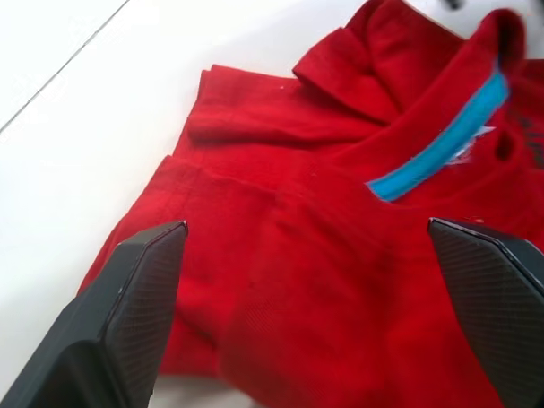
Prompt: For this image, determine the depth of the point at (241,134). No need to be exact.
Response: 8in

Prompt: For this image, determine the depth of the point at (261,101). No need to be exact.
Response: 8in

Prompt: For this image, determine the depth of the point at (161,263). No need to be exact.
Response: 3in

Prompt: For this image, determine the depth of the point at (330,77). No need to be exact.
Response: 8in

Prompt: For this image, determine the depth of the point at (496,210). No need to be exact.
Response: 6in

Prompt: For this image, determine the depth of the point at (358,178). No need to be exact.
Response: 6in

